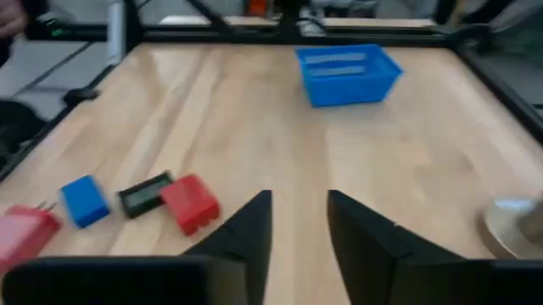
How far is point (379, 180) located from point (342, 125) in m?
0.12

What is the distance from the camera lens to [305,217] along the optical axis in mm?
308

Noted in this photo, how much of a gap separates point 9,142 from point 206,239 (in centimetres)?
45.6

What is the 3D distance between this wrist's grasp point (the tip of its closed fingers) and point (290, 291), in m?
0.18

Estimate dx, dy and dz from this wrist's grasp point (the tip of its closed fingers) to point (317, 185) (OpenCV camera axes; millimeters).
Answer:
(45, 17, 233)

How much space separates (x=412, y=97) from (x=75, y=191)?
1.720ft

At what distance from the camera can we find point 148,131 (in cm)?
42.0

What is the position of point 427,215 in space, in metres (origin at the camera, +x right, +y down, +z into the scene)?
(0.173, 0.067, 0.308)

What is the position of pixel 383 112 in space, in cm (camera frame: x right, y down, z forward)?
(18.3, -7.2, 45.4)

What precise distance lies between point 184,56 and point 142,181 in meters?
0.38

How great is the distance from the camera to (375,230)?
2.74 inches

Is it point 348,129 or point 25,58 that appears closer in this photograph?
point 348,129

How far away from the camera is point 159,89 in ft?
1.68

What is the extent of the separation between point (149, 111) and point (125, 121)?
40 millimetres

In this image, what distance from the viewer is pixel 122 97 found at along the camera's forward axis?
19.39 inches

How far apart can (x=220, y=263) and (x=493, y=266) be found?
36mm

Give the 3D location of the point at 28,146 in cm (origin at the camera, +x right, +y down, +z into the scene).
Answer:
(-35.2, -1.5, 39.4)

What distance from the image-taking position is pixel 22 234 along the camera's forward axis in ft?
0.87

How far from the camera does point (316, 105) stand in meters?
0.46

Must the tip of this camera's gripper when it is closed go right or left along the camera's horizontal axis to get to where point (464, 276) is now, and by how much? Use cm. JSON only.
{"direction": "right", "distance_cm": 1.7}

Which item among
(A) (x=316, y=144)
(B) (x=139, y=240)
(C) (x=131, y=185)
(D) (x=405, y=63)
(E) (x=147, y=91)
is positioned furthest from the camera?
(D) (x=405, y=63)

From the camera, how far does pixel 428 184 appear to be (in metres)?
0.34

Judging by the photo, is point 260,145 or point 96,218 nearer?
point 96,218

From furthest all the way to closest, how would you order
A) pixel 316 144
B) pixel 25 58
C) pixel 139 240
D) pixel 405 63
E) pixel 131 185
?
pixel 25 58 > pixel 405 63 > pixel 316 144 > pixel 131 185 > pixel 139 240

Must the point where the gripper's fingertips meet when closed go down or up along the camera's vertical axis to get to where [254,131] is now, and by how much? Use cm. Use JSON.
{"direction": "up", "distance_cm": 5.5}

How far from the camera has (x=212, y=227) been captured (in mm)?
299

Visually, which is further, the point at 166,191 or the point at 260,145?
the point at 260,145
